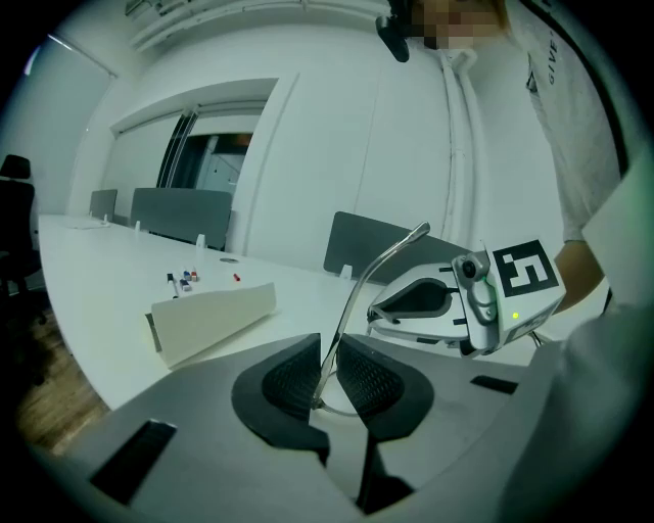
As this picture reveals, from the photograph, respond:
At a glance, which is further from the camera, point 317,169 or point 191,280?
point 317,169

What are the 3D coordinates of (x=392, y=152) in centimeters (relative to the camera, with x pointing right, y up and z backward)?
(35.2, 57.3, -69.3)

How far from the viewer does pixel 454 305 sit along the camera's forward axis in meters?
0.128

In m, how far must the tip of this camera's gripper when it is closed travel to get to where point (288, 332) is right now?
0.125

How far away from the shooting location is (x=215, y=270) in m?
0.366

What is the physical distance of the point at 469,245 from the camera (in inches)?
28.44

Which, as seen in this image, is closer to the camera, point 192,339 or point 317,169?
point 192,339

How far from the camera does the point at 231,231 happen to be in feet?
2.143

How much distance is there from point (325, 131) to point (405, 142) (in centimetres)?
44.7

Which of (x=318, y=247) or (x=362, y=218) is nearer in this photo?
(x=362, y=218)

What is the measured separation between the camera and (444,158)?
0.710 m

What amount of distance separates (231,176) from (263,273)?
2.862 feet

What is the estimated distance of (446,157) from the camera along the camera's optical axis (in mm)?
709

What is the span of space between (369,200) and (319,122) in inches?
19.72

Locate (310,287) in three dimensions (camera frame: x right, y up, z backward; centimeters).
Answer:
(-4.7, -7.8, -42.9)

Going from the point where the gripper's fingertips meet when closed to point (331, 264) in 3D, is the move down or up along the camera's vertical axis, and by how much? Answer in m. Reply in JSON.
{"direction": "up", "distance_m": 0.036}

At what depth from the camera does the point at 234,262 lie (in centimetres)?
50.0

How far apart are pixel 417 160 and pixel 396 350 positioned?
0.991 metres

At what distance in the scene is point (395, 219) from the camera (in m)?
0.732

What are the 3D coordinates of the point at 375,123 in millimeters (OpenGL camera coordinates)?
(267, 755, -667)

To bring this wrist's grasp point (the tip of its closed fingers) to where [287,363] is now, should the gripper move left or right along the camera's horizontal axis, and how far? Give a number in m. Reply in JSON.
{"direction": "left", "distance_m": 0.028}

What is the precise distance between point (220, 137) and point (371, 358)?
4.740 ft

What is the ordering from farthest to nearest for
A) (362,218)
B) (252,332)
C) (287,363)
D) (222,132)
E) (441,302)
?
(222,132)
(362,218)
(252,332)
(441,302)
(287,363)

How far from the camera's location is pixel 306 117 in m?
0.640

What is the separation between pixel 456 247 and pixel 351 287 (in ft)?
1.820

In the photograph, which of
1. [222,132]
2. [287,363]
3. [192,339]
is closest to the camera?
[287,363]

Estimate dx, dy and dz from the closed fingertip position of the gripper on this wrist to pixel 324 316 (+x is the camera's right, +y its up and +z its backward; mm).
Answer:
(-13, -52, -168)
